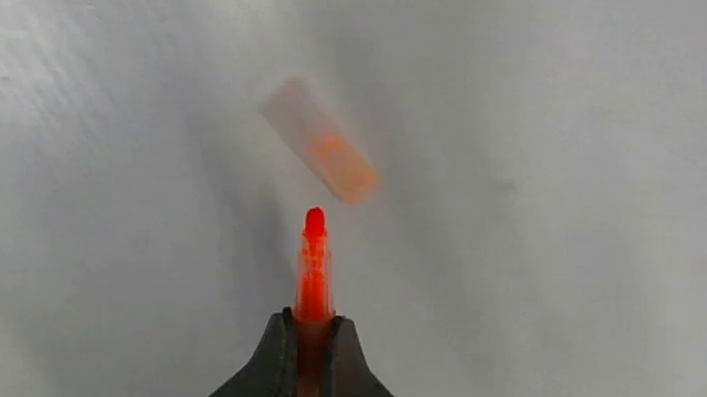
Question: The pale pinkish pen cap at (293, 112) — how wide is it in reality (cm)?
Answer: 1.5 cm

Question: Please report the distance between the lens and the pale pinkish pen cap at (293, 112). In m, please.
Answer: 0.171 m

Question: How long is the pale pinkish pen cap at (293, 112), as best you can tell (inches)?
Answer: 1.7 in

